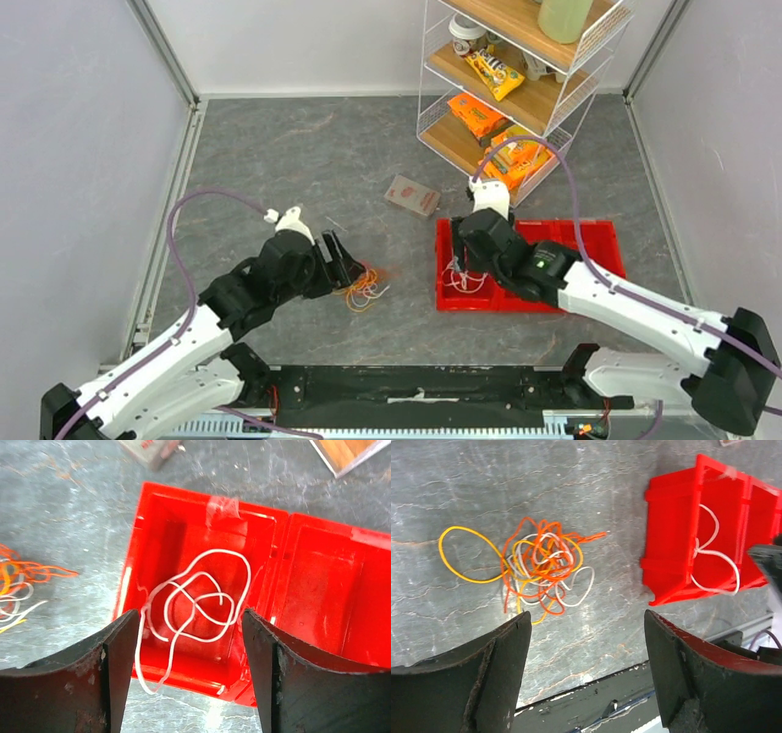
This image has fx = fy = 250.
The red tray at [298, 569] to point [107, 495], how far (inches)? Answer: Roughly 8.8 inches.
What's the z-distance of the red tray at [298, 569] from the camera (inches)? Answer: Roughly 10.6 inches.
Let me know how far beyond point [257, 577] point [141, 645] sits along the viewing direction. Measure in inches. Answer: Roughly 2.3 inches.
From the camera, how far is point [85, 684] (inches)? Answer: Roughly 3.0 inches.
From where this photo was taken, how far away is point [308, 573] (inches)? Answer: Roughly 10.6 inches.
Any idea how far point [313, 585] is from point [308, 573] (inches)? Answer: Roughly 0.6 inches.
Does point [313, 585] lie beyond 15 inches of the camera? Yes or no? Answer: No.
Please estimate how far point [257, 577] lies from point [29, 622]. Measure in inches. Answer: Roughly 10.1 inches.
